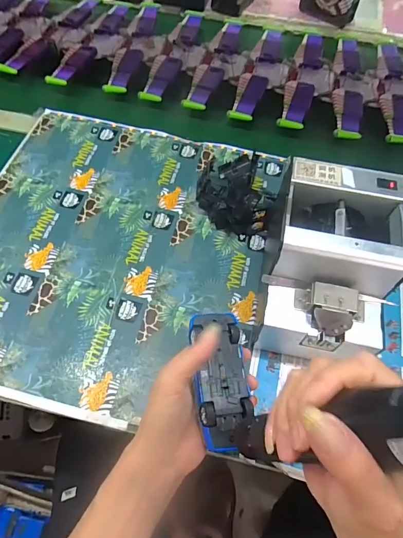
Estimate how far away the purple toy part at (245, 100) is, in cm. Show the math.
Edges: (256, 74), (239, 120)
Actual size ≈ 8.6 cm
Size in the image = √((256 − 239)² + (120 − 74)²) = 49 px
Focal length ≈ 370 px
Distance = focal length × actual size / size in the image = 370 × 8.6 / 49 = 64.9 cm
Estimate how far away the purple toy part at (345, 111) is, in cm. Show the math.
Edges: (347, 90), (347, 139)
Actual size ≈ 8.5 cm
Size in the image = 139 − 90 = 49 px
Distance = focal length × actual size / size in the image = 370 × 8.5 / 49 = 64.2 cm
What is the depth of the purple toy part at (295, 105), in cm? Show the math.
Edges: (301, 82), (290, 129)
Actual size ≈ 8.4 cm
Size in the image = √((301 − 290)² + (129 − 82)²) = 48 px
Distance = focal length × actual size / size in the image = 370 × 8.4 / 48 = 64.8 cm
